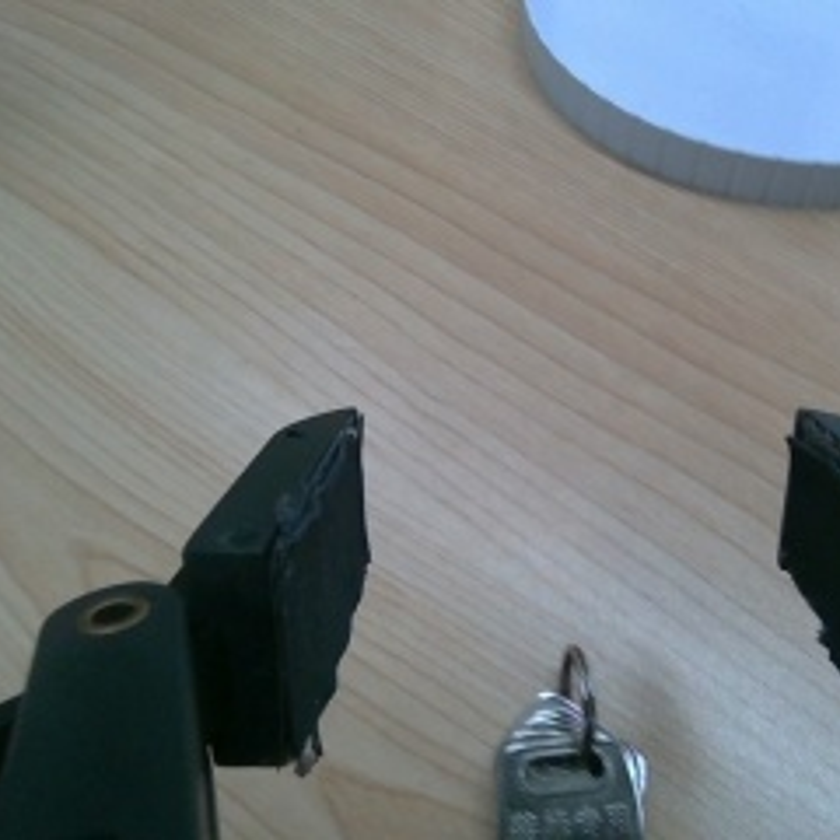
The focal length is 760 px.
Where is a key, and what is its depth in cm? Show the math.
Pixel: (568, 771)
Endpoints: (505, 742), (624, 742)
Apparent span = 624 − 505 = 119 px
Real span ≈ 2.1 cm
Distance = focal length × real span ÷ apparent span = 760 × 2.1 ÷ 119 = 13.4 cm
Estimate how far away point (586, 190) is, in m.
0.216
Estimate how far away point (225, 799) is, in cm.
13.8
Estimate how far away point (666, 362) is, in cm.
18.6
